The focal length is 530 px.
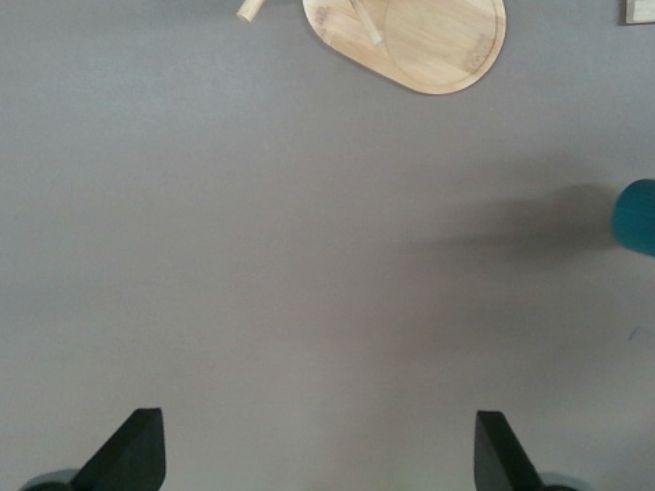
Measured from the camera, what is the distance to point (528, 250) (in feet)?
2.003

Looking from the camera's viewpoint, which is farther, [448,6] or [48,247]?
[48,247]

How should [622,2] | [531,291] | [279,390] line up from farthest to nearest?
[279,390], [531,291], [622,2]

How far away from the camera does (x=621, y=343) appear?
0.633 m

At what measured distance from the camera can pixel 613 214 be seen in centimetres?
55.2

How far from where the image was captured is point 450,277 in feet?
2.048

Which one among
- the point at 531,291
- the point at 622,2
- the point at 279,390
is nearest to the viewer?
the point at 622,2

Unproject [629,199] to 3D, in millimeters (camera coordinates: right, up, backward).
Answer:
(312, 47, -528)

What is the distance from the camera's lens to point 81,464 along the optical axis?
722 millimetres

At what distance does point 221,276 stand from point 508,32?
424mm

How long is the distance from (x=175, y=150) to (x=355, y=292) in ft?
0.868

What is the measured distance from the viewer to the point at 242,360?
0.668 meters

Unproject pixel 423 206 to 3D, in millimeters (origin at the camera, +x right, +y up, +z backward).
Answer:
(111, 45, -605)

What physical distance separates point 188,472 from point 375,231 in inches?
16.32

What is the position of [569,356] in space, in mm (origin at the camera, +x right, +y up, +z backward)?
(301, -138, -641)

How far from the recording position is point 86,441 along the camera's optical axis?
712mm

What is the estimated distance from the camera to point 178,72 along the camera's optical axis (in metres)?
0.583

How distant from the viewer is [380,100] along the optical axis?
57.8cm

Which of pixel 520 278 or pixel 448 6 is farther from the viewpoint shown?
pixel 520 278

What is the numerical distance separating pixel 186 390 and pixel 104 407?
112 millimetres

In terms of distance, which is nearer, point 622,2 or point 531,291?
point 622,2

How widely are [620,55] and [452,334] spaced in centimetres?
36.6

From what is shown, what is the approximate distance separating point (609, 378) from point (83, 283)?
2.166ft
